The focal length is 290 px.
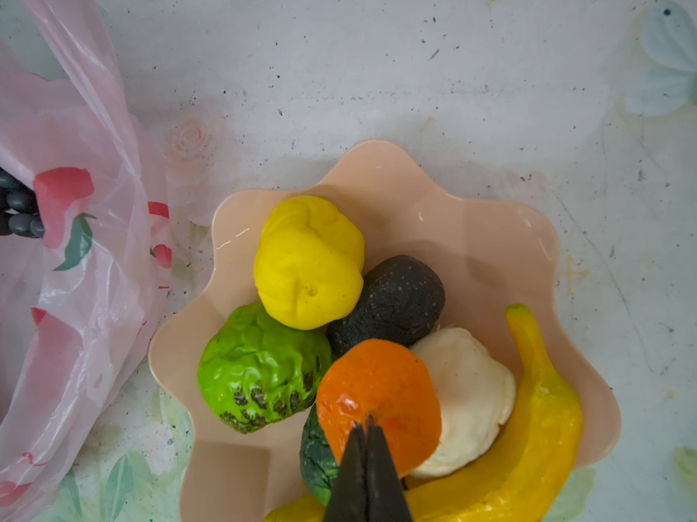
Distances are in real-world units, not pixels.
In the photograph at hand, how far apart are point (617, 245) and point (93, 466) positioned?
452 millimetres

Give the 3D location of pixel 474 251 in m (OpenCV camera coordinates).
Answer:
(0.078, -0.005, 0.178)

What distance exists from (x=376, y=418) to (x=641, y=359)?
0.211 m

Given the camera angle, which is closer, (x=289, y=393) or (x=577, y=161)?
(x=289, y=393)

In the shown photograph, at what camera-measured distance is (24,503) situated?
0.636 ft

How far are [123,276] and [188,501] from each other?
0.128 m

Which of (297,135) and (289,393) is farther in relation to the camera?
(297,135)

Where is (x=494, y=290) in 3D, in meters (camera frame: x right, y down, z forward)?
(0.093, 0.018, 0.179)

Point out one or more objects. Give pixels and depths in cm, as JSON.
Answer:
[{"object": "peach dish", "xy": [476, 217], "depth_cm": 16.7}, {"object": "blackish rough fruit", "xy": [390, 298], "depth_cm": 16.5}, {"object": "dark green avocado", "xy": [317, 456], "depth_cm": 15.6}]

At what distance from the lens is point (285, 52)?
0.869 feet

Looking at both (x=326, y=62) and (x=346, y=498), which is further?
(x=326, y=62)

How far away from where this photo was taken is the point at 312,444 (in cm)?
15.9

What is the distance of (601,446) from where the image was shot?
12.9 centimetres

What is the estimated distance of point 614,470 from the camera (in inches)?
7.08

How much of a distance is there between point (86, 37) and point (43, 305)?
146 mm

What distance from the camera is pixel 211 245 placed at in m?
0.260

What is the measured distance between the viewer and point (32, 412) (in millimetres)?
180

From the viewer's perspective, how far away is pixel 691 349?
0.584 feet
